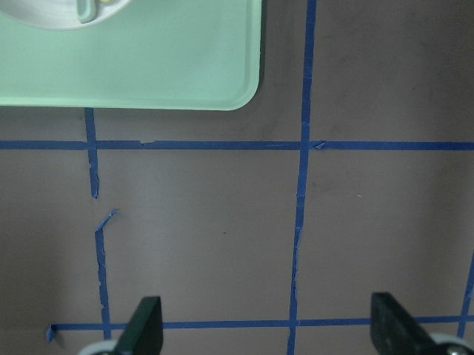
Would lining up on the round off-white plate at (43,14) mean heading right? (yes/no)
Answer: No.
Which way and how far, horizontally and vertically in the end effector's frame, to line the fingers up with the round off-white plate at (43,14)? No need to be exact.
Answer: You'd move 8 inches to the left and 8 inches up.
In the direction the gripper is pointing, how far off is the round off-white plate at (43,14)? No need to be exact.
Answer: 8 inches in the pointing direction.
